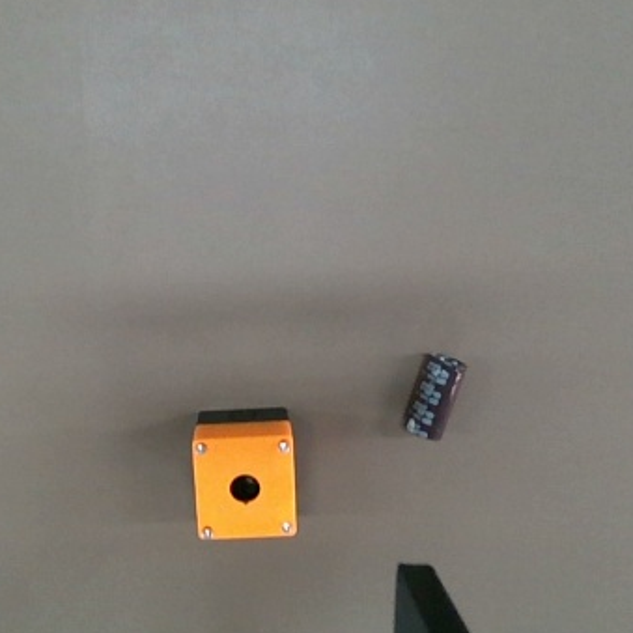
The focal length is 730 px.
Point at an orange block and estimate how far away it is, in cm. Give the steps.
Position in the image: (243, 447)
Opposite edges: (195, 476), (294, 472)
Apparent size = sqrt((294 - 195)^2 + (476 - 472)^2) = 99 px
True size ≈ 7.1 cm
Depth = focal length * true size / apparent size = 730 * 7.1 / 99 = 52.4 cm
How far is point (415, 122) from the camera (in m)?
0.52
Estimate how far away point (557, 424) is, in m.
0.57
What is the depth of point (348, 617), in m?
0.61
